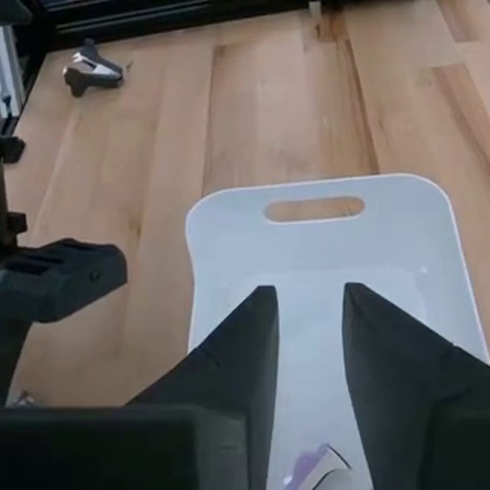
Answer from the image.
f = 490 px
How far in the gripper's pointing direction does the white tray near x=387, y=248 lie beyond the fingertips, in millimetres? roughly 171 millimetres
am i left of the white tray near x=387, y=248 yes
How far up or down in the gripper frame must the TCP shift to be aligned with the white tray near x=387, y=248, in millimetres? 61 millimetres down
